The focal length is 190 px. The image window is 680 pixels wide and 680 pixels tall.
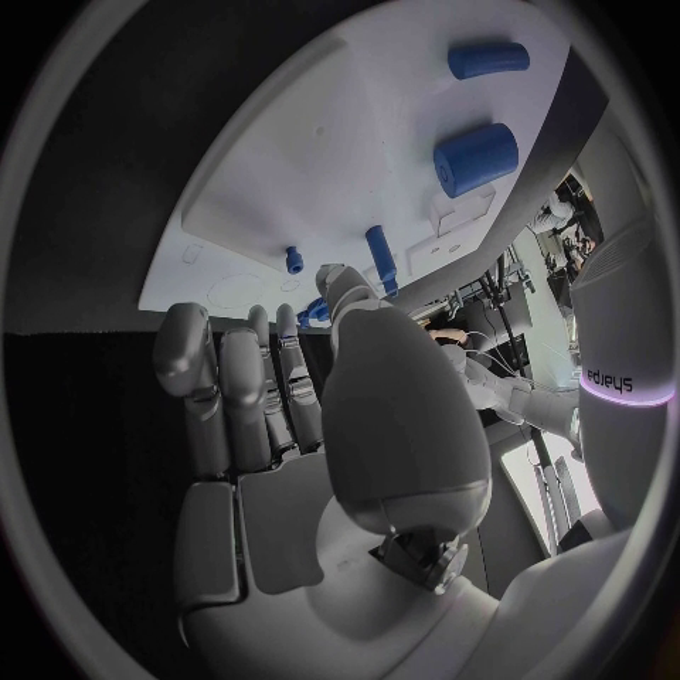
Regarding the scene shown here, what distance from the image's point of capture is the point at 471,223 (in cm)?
20.1

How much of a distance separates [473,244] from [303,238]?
334 millimetres

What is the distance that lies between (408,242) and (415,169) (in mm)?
109

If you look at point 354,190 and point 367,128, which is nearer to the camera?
point 367,128

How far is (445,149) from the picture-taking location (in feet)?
0.304

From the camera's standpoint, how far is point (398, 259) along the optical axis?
254mm

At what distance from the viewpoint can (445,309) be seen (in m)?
1.635

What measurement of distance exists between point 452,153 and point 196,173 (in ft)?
0.508

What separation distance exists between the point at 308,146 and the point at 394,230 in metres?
0.137

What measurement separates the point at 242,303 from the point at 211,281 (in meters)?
0.058

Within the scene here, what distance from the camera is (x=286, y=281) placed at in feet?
0.660

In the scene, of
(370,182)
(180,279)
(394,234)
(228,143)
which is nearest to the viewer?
(228,143)

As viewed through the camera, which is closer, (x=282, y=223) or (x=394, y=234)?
(x=282, y=223)

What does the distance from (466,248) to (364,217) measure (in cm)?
27.9

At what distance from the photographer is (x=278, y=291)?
0.701ft

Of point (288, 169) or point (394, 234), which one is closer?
point (288, 169)

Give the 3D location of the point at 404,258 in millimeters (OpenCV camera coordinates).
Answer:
(100, -95, 258)

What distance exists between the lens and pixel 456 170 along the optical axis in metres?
0.092

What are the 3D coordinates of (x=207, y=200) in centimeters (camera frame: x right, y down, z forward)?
(-6.4, -5.6, 7.3)

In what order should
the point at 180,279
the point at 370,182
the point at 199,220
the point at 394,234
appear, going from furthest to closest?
the point at 394,234 → the point at 180,279 → the point at 370,182 → the point at 199,220

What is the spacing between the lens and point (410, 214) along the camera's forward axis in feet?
0.555

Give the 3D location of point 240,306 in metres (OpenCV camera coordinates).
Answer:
(-0.114, -0.032, 0.209)

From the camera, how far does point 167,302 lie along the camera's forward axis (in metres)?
0.140
